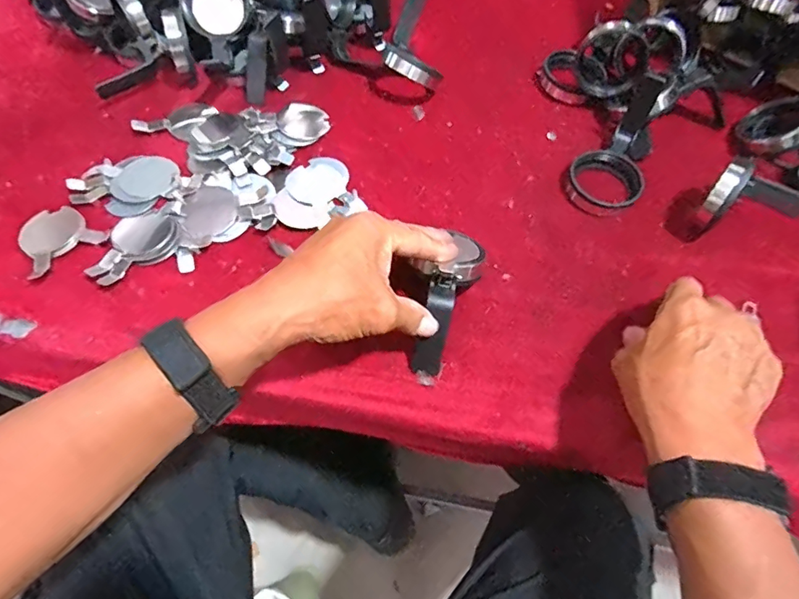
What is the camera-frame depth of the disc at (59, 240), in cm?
46.3
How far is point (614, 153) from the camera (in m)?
0.493
